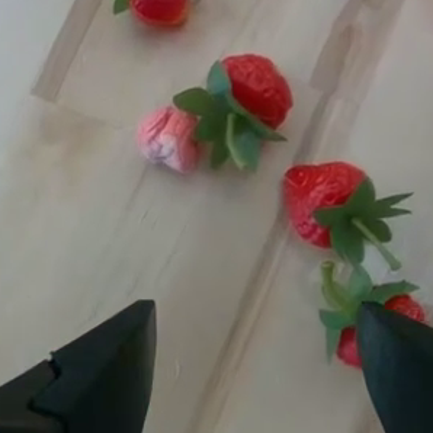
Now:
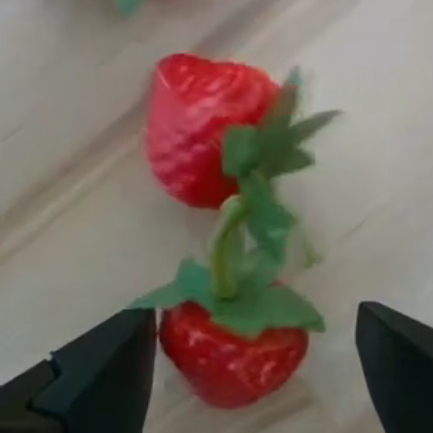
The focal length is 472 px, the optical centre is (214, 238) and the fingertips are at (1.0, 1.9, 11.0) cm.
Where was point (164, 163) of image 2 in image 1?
[305, 227]
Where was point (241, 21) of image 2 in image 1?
[309, 137]
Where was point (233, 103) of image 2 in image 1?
[333, 185]
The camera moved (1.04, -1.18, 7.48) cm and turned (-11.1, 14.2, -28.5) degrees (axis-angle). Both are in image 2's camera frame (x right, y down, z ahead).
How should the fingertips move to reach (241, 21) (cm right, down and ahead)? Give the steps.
In image 1: (309, 137)
Lens distortion: small
With the camera's turn undone = (309, 137) rotated by (11.1, -14.2, 28.5) degrees = (257, 76)
Disparity in y = 76 - 21 = 55 px
Pixels from centre = 76 - 238 = -162 px
Depth = (focal length * move down - pixels from centre * move ahead) / disparity = (472 * (-1.18) - (-162) * 7.48) / 55 = (-556.96 - (-1211.76)) / 55 = 654.8 / 55 = 11.9 cm
Right of the camera = (x - centre x) * depth / focal length = (241 - 214) * 11.9 / 472 = 0.7 cm
Down from the camera = (y - centre y) * depth / focal length = (21 - 238) * 11.9 / 472 = -5.5 cm
Offset = (right, down, depth) - fingertips = (0.7, -5.5, 11.9) - (1.0, 1.9, 11.0) = (-0.3, -7.4, 0.9) cm
Between the fingers? no
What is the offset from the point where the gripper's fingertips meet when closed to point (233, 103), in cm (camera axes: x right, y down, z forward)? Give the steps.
In image 1: (333, 185)
Lens distortion: small
With the camera's turn undone = (333, 185) rotated by (11.1, -14.2, 28.5) degrees = (253, 132)
Disparity in y = 132 - 103 = 29 px
Pixels from centre = 132 - 238 = -106 px
Depth = (focal length * move down - pixels from centre * move ahead) / disparity = (472 * (-1.18) - (-106) * 7.48) / 29 = (-556.96 - (-792.88)) / 29 = 235.92 / 29 = 8.1 cm
Right of the camera = (x - centre x) * depth / focal length = (233 - 214) * 8.1 / 472 = 0.3 cm
Down from the camera = (y - centre y) * depth / focal length = (103 - 238) * 8.1 / 472 = -2.3 cm
Offset = (right, down, depth) - fingertips = (0.3, -2.3, 8.1) - (1.0, 1.9, 11.0) = (-0.7, -4.2, -2.9) cm
Between the fingers? no
